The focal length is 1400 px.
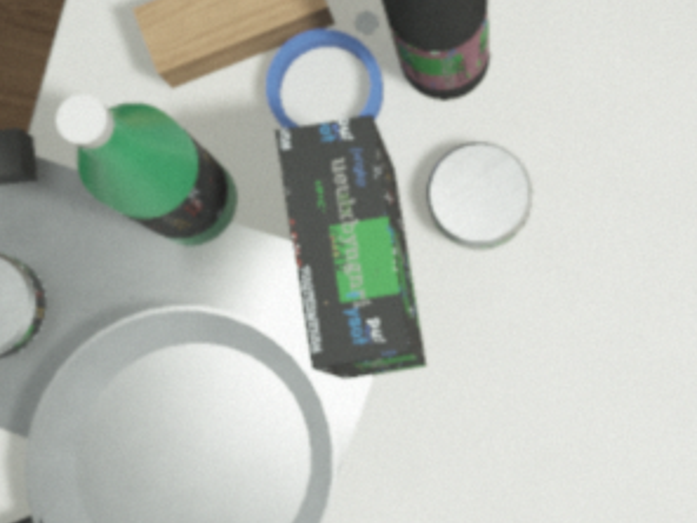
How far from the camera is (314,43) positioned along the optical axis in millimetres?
1158

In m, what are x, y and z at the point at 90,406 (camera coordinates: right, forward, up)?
(-0.203, 1.153, -0.115)

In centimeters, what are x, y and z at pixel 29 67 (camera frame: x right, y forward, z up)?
(-41.9, 191.3, 25.8)

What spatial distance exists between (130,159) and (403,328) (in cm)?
21.0

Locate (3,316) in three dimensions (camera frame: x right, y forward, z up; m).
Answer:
(-0.268, 1.139, -0.043)

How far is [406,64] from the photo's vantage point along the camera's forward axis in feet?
3.57

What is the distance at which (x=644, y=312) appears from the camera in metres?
1.12

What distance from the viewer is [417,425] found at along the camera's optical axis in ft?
3.70

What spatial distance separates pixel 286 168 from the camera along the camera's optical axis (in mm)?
959

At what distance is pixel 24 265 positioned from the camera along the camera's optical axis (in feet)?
3.82

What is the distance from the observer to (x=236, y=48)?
1.14m

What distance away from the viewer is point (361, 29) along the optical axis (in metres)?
1.17

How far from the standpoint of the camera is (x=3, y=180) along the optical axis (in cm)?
117.1
